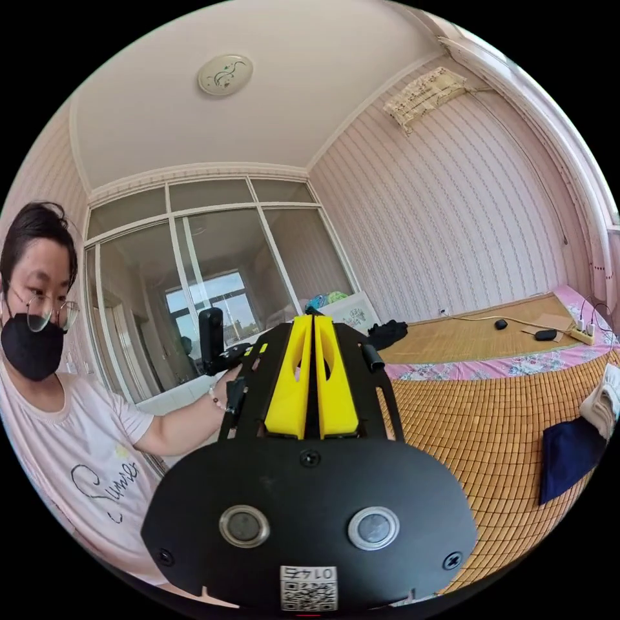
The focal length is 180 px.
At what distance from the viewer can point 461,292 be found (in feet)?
4.430

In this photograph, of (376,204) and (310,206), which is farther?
(310,206)

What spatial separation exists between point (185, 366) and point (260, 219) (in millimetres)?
1683

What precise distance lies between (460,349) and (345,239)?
5.968ft

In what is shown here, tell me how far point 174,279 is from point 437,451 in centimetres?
206.5

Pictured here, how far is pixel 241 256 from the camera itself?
173.2 centimetres

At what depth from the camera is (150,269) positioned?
124.0 cm

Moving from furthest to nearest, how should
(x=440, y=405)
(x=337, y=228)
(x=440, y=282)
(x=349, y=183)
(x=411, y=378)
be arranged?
1. (x=337, y=228)
2. (x=349, y=183)
3. (x=440, y=282)
4. (x=411, y=378)
5. (x=440, y=405)

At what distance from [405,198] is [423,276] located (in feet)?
2.665

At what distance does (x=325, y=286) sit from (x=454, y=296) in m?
1.535

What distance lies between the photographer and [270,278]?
1881 millimetres

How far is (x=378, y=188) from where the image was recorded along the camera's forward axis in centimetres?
160.1

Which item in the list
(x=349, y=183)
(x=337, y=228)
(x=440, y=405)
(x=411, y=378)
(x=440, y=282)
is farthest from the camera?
(x=337, y=228)

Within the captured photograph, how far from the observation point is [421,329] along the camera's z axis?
1.503m

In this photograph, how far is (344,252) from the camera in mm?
2263

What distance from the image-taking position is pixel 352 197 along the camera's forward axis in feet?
6.156

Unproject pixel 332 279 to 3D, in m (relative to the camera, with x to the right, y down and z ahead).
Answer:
(0.286, -0.490, 2.406)

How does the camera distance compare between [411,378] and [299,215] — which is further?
[299,215]

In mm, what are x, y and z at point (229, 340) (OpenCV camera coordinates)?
(-777, 223, 1610)

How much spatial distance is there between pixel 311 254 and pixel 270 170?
50.67 inches

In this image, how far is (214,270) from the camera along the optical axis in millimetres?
1574

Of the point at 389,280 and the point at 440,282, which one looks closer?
the point at 440,282

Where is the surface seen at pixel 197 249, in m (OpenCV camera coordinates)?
(-1.089, -0.638, 1.474)
